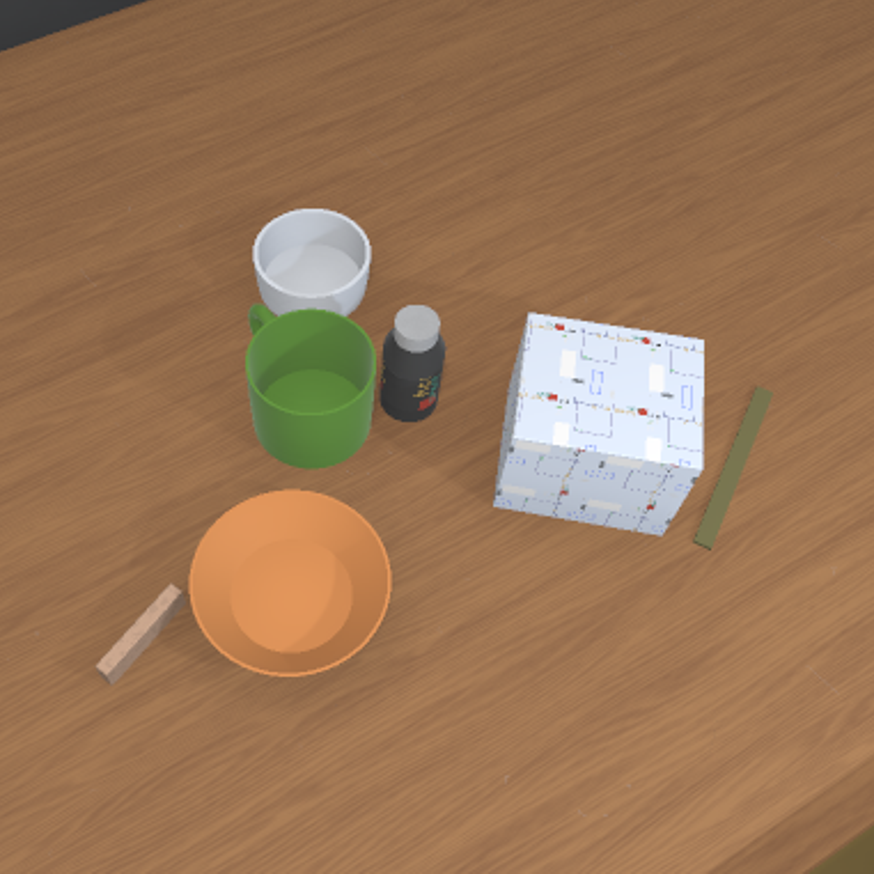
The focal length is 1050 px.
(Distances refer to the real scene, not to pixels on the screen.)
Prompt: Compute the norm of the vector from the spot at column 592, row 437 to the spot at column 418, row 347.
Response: 5.0 inches

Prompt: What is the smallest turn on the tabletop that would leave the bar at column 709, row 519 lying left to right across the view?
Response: 64°

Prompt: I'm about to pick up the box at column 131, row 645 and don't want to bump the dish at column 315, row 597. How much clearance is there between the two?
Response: 0.3 inches

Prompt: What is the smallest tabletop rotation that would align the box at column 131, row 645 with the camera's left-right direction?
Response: 56°

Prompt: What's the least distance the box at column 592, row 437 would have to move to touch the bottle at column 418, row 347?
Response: 2.0 inches

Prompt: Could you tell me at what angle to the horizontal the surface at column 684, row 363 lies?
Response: 0°

